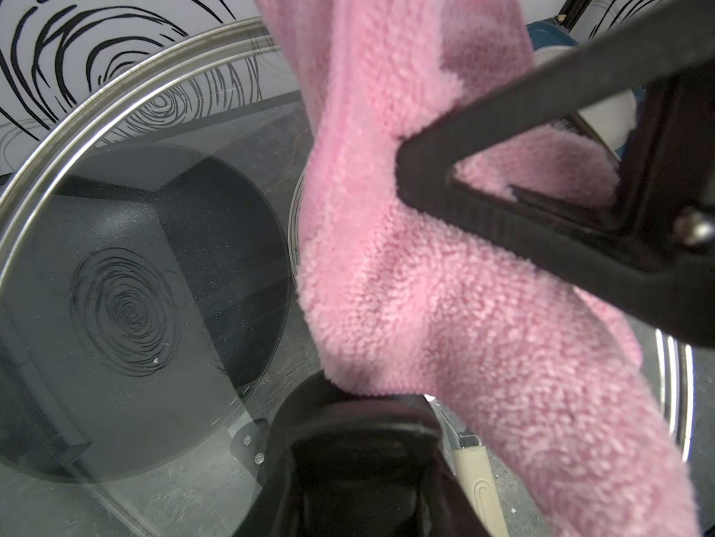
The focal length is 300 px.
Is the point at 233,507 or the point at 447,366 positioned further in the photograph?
the point at 233,507

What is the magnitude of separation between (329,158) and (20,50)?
0.50 m

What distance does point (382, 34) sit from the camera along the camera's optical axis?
0.201 ft

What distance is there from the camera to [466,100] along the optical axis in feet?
0.24

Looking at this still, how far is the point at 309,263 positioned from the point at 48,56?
1.643 ft

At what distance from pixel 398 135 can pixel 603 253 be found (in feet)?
0.17

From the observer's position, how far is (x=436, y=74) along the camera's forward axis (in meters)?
0.07

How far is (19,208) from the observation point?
0.15 m

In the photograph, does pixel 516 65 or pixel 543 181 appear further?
pixel 516 65

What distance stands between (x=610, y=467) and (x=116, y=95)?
0.23m

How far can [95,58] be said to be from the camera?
37.3 centimetres

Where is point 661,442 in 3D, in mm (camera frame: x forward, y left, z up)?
(62, -64, -34)

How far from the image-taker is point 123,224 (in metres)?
0.36

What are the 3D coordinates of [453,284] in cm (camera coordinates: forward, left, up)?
(7.9, -2.6, -0.4)

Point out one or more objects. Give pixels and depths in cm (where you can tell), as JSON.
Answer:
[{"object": "glass", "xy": [98, 287]}, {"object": "cloth", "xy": [400, 279], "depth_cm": 8.0}]

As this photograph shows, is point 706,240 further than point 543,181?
No

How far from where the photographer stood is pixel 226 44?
0.17 metres

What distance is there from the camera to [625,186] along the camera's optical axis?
0.07m
